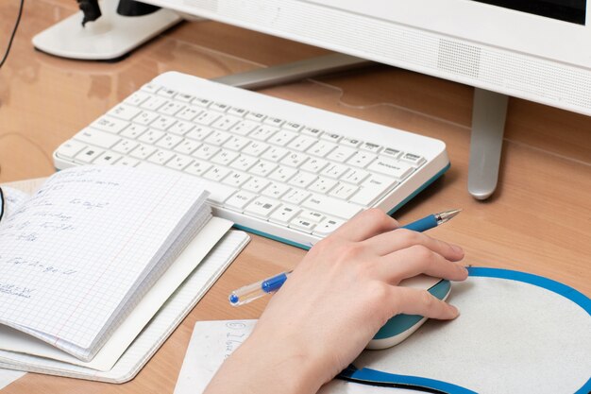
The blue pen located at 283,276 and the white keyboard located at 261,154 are 124 millimeters apart.
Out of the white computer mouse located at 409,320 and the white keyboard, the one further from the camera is the white keyboard.
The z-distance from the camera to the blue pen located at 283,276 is 752 millimeters.
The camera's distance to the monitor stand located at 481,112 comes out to 887 millimeters.
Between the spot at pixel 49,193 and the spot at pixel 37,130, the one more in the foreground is the spot at pixel 49,193.
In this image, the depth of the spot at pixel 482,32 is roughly 819 millimeters.
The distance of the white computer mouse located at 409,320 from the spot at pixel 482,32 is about 216 millimeters.
